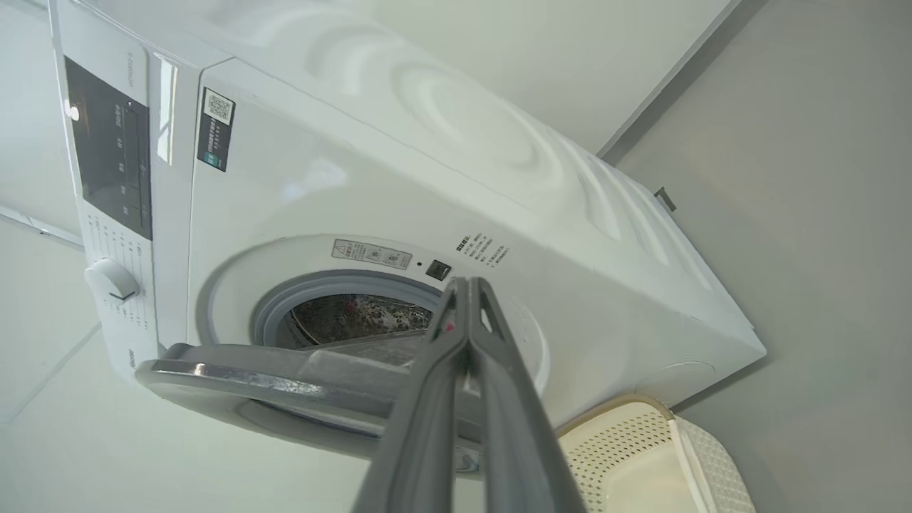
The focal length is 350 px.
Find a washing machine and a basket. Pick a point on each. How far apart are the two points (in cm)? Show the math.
Washing machine: at (311, 177), depth ≈ 30.0 cm
Basket: at (650, 465), depth ≈ 55.8 cm
Gap across the image ≈ 58.3 cm
Depth gap = 55.8 - 30.0 = 25.8 cm
Straight-line distance = √(gap across the image² + depth gap²) = √(58.3² + 25.8²) = 63.8 cm
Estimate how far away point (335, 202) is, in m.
0.32
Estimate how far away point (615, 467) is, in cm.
59.8
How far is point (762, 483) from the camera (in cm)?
42.3
